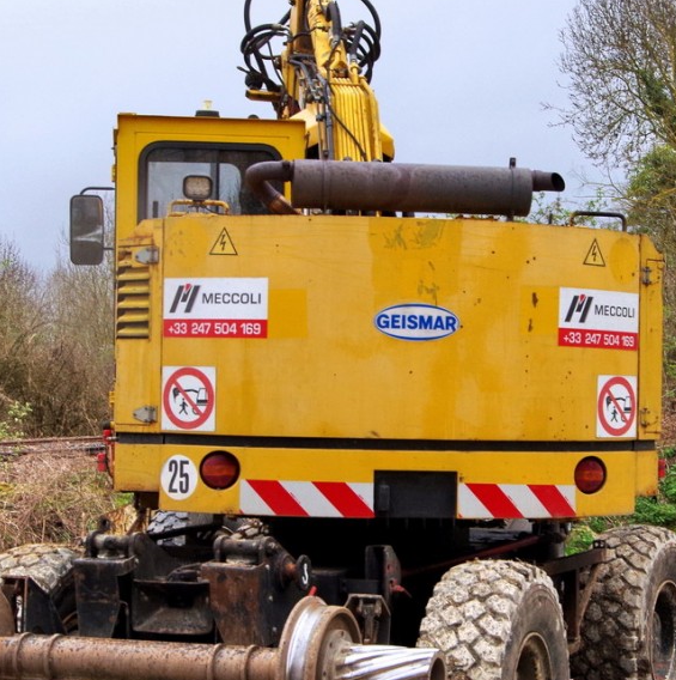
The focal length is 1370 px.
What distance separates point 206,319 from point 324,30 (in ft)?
11.2

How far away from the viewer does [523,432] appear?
17.9 ft

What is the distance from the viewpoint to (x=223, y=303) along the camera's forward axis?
17.6 ft

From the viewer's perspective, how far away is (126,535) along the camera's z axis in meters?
5.29

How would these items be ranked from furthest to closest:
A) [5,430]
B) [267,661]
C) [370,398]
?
1. [5,430]
2. [370,398]
3. [267,661]

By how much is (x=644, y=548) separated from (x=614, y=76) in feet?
54.7

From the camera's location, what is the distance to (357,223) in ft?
17.6

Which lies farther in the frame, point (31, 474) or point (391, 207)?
point (31, 474)

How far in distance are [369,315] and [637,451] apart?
56.7 inches

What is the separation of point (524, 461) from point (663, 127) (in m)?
17.0

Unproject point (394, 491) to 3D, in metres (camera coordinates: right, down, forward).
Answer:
(0.22, 0.60, 5.37)

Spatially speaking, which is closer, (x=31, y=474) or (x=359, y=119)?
(x=359, y=119)

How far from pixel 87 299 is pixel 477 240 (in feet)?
70.6

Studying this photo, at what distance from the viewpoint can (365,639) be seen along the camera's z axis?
16.5ft

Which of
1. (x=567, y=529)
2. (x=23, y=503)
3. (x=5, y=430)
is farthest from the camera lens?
(x=23, y=503)

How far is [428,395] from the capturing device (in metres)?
5.35

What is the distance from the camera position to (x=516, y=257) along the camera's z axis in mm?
5460

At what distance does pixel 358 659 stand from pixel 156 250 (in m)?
1.87

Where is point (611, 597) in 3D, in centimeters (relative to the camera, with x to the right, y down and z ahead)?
(130, 122, 646)

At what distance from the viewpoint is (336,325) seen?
534 centimetres

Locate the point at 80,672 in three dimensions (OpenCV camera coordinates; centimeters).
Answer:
(-89, 115, 467)

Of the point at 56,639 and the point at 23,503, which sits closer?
the point at 56,639

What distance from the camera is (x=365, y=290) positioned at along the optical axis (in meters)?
5.34
